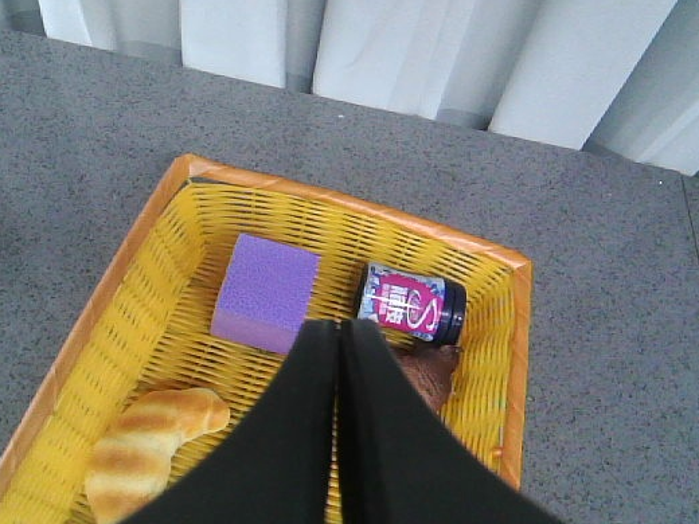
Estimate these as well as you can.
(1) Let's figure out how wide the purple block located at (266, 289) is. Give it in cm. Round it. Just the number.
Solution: 6
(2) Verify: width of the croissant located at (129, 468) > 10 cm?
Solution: No.
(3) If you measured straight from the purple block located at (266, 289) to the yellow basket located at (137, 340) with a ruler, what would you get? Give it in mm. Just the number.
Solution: 95
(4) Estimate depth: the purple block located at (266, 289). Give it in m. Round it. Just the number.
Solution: 0.45
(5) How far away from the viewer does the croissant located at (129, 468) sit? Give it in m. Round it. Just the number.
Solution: 0.39
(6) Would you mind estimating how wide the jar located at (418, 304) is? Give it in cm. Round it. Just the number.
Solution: 4
